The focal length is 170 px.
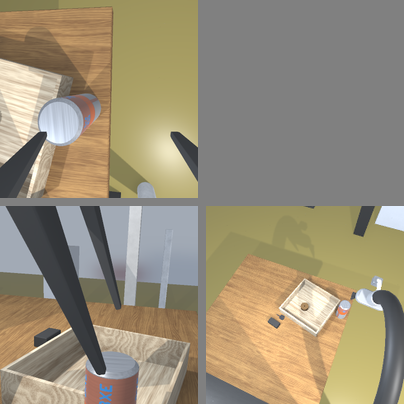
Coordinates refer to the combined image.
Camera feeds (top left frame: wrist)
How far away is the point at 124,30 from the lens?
35.94 inches

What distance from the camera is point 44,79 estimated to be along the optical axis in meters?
0.326

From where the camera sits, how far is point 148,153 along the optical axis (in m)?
0.941

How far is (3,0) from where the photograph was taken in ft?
3.346

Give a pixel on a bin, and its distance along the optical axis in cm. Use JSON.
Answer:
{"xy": [13, 115], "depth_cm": 34.1}

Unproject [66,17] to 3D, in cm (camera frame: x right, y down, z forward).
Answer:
(-6.2, -15.6, 31.3)

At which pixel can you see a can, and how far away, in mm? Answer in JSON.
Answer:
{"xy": [67, 117], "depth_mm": 185}

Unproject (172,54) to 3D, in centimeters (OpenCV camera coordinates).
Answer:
(39.2, -23.8, 88.2)

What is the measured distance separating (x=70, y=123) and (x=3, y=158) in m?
0.247

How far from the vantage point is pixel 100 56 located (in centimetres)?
30.8

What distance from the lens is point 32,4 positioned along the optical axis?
0.990 meters

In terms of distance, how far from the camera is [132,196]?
972 mm

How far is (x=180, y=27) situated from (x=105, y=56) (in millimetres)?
761

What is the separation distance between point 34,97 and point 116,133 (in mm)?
695

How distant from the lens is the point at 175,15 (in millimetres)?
864
